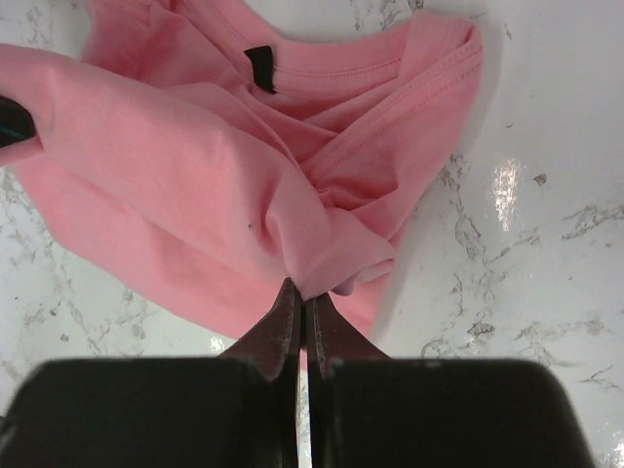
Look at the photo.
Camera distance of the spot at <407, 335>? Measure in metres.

Estimated at 0.22 m.

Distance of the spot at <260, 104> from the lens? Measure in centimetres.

19 cm or so.

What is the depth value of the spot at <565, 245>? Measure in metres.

The depth is 0.17 m.

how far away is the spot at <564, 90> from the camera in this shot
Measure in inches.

It's about 6 in away.

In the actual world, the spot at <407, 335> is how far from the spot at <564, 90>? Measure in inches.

Somewhere around 6 in.

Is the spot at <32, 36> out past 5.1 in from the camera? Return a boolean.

True

